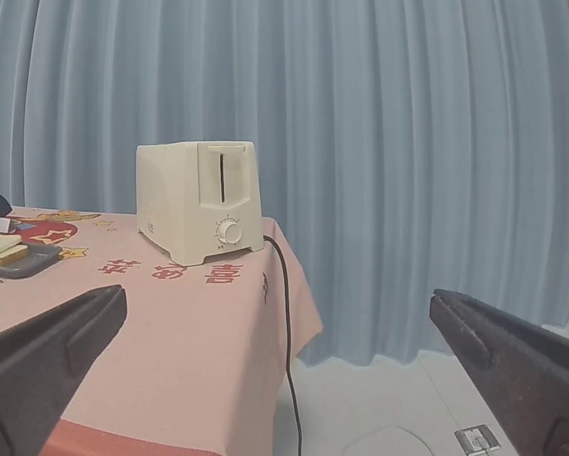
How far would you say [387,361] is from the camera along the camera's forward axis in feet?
4.453

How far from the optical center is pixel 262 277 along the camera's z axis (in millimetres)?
399

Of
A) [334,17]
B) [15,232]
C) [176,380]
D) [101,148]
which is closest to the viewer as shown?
[176,380]

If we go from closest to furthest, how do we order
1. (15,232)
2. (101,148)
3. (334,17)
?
1. (15,232)
2. (334,17)
3. (101,148)

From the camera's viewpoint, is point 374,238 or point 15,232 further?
point 374,238

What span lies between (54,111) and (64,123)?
0.109 m

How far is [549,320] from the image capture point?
1.323m

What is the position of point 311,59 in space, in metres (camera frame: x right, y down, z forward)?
(0.099, -0.583, 1.048)

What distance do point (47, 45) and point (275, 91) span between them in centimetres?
102.5

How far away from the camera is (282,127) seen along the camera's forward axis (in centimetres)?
114.1

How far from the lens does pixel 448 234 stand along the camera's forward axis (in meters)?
1.205

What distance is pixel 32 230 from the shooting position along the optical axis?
0.524 metres

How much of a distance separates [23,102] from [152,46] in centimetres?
67.4

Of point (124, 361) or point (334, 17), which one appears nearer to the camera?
point (124, 361)

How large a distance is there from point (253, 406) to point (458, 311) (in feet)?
0.614

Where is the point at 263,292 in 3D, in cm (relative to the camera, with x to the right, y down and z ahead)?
(-2.2, 7.1, 36.9)

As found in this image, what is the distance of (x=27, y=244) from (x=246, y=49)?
37.53 inches

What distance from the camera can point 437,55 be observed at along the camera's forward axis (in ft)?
3.423

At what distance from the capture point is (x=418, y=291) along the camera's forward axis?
1250 mm

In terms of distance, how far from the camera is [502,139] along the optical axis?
1106 mm

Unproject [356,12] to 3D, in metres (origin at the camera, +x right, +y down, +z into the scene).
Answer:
(0.273, -0.766, 1.005)

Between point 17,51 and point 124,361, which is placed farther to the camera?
point 17,51

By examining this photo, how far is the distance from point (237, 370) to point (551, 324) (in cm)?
171.6
